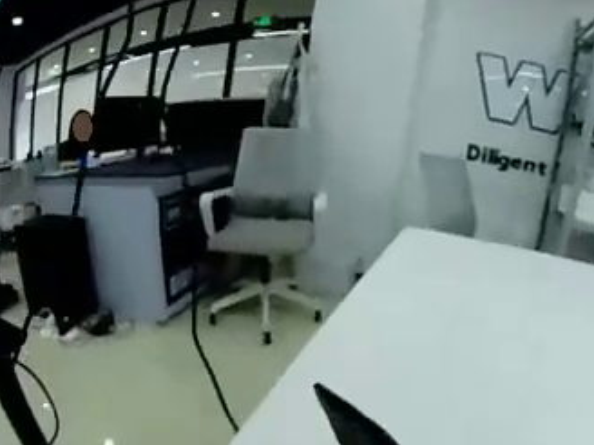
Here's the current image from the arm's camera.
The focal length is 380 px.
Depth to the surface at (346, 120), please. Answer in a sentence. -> The camera is 7.4 feet from the surface at (346, 120).
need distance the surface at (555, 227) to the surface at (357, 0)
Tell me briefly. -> Around 6.2 feet, point to point.
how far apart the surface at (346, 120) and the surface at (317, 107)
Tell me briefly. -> About 0.7 feet apart.
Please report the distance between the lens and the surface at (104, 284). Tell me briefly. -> 6.3 feet or so.
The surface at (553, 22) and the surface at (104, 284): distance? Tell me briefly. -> Roughly 10.0 feet.
